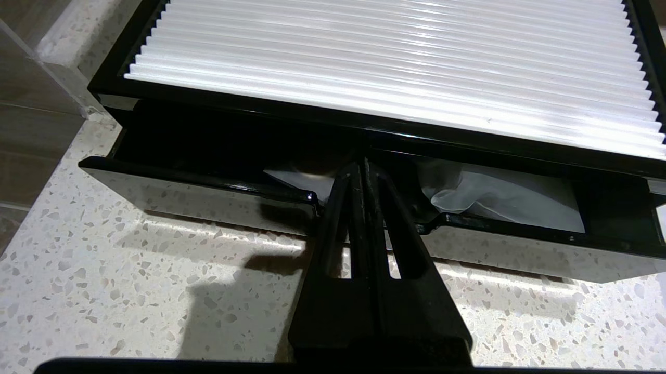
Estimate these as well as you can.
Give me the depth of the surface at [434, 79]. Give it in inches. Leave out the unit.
5.0

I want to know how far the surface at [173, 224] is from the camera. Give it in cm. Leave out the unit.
16.7

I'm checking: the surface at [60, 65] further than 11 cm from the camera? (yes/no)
Yes.

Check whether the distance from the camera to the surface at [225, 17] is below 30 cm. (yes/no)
Yes.

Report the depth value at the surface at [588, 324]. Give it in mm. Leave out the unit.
157

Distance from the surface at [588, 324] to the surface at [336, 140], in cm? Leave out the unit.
14.8

